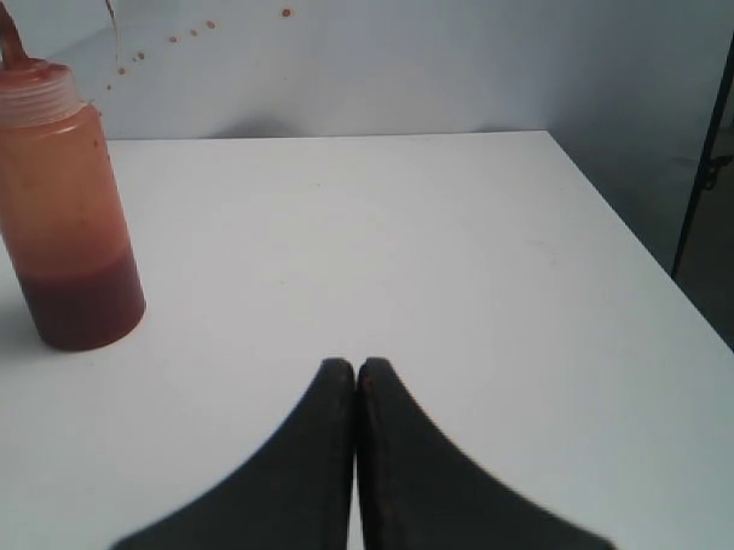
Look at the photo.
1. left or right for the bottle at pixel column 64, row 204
left
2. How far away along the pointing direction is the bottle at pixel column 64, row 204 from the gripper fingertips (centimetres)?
24.7
